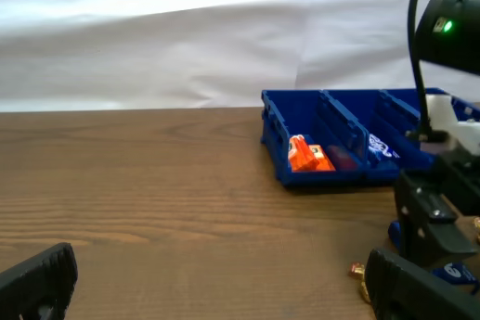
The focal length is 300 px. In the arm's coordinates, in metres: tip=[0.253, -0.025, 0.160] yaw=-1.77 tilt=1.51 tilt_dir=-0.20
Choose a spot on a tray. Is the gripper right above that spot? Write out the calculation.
Tray: pixel (281, 144)
Spot straight below the gripper: below the picture
Offset right in the picture ≈ 0.070 m
Offset up in the picture ≈ 0.281 m
Picture right, in the arm's axes = (cos(yaw), sin(yaw)) = (cos(-1.77), sin(-1.77)) = (-0.198, -0.980)
Picture up, in the arm's axes = (-sin(yaw), cos(yaw)) = (0.980, -0.198)
Move = offset right * picture right + offset up * picture up = 0.070 * (-0.198, -0.980) + 0.281 * (0.980, -0.198) = (0.262, -0.124) m
Target = tip + move = (0.253, -0.025) + (0.262, -0.124) = (0.515, -0.149) m
Length of the move = sqrt(0.262^2 + (-0.124)^2) = 0.290 m
Lined up (within 0.02 m)? 0.290 >= 0.02, so no
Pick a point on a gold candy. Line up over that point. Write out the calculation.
Gold candy: pixel (357, 271)
Spot straight below the gripper: below the picture
Offset right in the picture ≈ 0.129 m
Offset up in the picture ≈ 0.128 m
Picture right, in the arm's axes = (cos(yaw), sin(yaw)) = (cos(-1.77), sin(-1.77)) = (-0.198, -0.980)
Picture up, in the arm's axes = (-sin(yaw), cos(yaw)) = (0.980, -0.198)
Move = offset right * picture right + offset up * picture up = 0.129 * (-0.198, -0.980) + 0.128 * (0.980, -0.198) = (0.100, -0.152) m
Target = tip + move = (0.253, -0.025) + (0.100, -0.152) = (0.353, -0.177) m
Length of the move = sqrt(0.100^2 + (-0.152)^2) = 0.182 m
Lined up already (within 0.02 m)? 0.182 >= 0.02, so no
